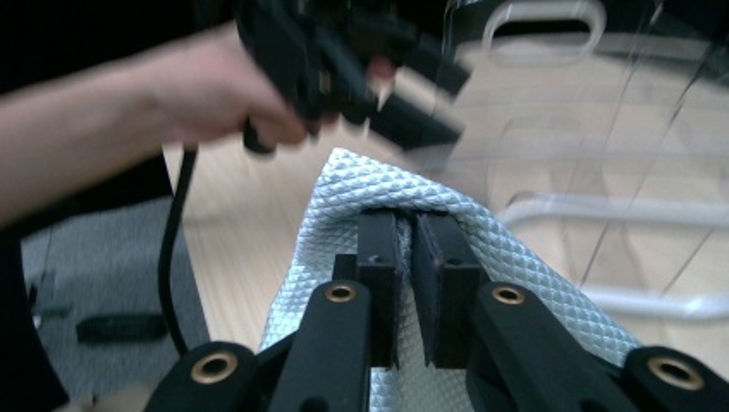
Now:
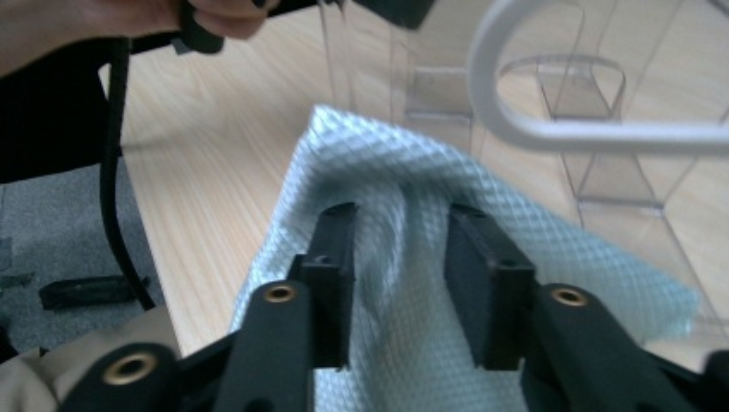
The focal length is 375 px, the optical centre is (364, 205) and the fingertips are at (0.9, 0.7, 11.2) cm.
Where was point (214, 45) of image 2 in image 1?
[266, 148]
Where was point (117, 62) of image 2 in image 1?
[189, 154]
